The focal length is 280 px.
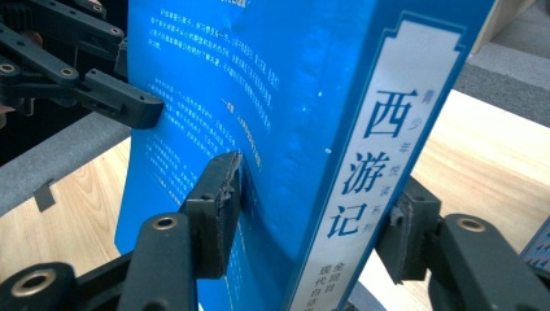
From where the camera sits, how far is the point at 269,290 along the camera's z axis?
0.085 m

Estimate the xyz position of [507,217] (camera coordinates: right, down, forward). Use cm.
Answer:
(23.3, 6.1, 27.7)

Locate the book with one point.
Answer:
[260,97]

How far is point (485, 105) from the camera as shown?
368 mm

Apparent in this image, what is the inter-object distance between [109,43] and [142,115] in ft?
0.219

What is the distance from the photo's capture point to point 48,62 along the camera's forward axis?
0.138 metres

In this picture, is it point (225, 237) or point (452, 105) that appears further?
point (452, 105)

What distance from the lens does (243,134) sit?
0.095 m

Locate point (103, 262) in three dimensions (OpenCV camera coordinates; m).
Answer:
(-0.196, 0.122, 0.321)

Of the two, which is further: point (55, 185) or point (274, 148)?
point (55, 185)

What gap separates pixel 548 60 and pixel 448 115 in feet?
4.205

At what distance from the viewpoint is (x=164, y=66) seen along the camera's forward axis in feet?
0.515

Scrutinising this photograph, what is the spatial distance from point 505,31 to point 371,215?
1.785m

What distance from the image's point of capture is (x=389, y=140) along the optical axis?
0.062 m

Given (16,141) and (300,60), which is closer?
(300,60)

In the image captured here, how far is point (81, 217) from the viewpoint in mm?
366

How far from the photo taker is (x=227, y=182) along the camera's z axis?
0.080m
